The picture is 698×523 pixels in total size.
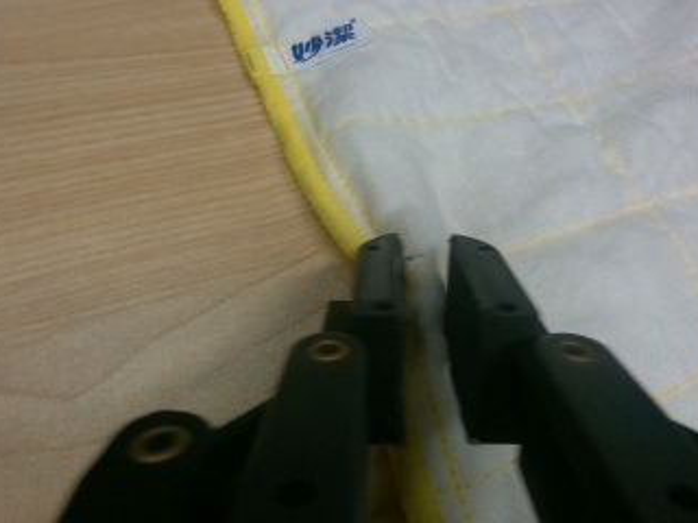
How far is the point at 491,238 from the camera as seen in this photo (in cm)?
11.3

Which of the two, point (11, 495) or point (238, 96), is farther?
point (238, 96)

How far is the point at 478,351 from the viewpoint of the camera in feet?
0.242

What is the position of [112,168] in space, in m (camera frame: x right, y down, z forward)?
(-0.061, -0.024, 0.127)

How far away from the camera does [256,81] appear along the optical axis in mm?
145

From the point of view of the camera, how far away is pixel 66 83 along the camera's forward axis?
5.54 inches

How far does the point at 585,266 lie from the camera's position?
116 mm

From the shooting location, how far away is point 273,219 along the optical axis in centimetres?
12.3

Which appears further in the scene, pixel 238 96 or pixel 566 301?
pixel 238 96

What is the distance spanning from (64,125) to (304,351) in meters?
0.108

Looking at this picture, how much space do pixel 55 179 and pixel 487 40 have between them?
14.1cm

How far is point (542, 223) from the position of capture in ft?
0.387

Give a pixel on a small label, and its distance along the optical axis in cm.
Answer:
[332, 35], 15.0 cm

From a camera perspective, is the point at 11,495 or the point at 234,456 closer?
the point at 234,456

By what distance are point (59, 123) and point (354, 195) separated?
3.35 inches

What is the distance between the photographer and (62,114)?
135 mm

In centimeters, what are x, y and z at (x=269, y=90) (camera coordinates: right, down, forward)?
(-2.3, -5.1, 14.2)
